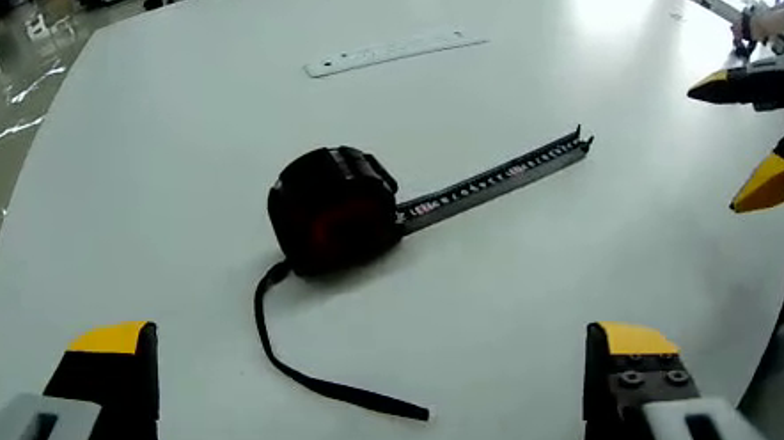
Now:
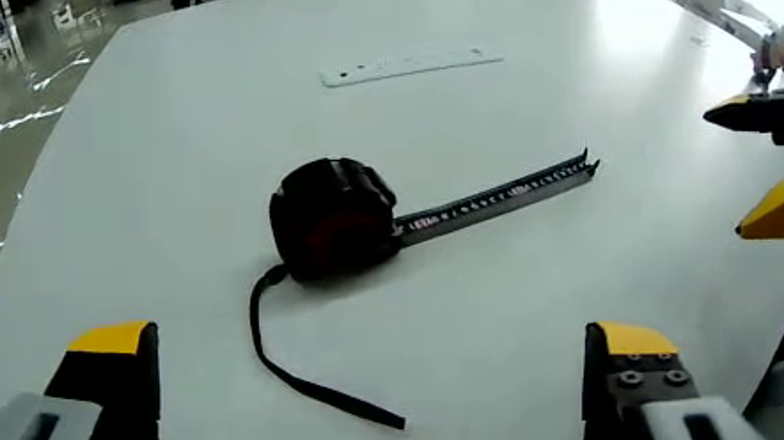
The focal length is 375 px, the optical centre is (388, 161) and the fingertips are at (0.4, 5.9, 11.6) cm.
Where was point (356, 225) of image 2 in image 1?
[360, 214]
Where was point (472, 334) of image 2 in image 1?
[481, 320]
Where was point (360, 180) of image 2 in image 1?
[362, 167]
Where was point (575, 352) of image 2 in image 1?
[576, 344]
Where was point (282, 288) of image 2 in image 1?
[286, 285]
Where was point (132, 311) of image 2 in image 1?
[130, 315]
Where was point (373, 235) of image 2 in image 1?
[376, 223]
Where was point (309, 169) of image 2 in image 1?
[307, 160]
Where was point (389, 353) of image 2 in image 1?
[400, 345]
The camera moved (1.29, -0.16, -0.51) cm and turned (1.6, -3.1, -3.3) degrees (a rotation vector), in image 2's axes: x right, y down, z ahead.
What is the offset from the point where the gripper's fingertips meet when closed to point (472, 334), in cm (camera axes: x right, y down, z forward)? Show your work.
Same point in image 1: (481, 320)
Lens distortion: large, but it mostly cancels out here
Without the rotation = (481, 320) rotated by (-1.6, 3.1, 3.3) degrees = (494, 341)
Shift in x = 494 - 472 = 22 px
Pixels from centre = 494 - 388 = 106 px
Depth = (focal length * move right - pixels from centre * move ahead) / shift = (375 * 1.29 - 106 * (-0.51)) / 22 = (483.75 - (-54.06)) / 22 = 537.81 / 22 = 24.4 cm
Right of the camera: about 6.1 cm
Down from the camera: about 12.4 cm
From the fingertips = (right, down, depth) - fingertips = (6.1, 12.4, 24.4) - (0.4, 5.9, 11.6) = (5.7, 6.5, 12.8) cm
Would the fingertips close on that exact spot? no
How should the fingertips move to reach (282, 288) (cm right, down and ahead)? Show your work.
Same point in image 1: (286, 285)
Lens distortion: small
Without the rotation = (286, 285) rotated by (-1.6, 3.1, 3.3) degrees = (299, 289)
Shift in x = 299 - 282 = 17 px
Pixels from centre = 299 - 388 = -89 px
Depth = (focal length * move right - pixels from centre * move ahead) / shift = (375 * 1.29 - (-89) * (-0.51)) / 17 = (483.75 - 45.39) / 17 = 438.36 / 17 = 25.8 cm
Right of the camera: about -7.8 cm
Down from the camera: about 9.4 cm
From the fingertips = (right, down, depth) - fingertips = (-7.8, 9.4, 25.8) - (0.4, 5.9, 11.6) = (-8.2, 3.5, 14.2) cm
Would the fingertips close on that exact spot? no
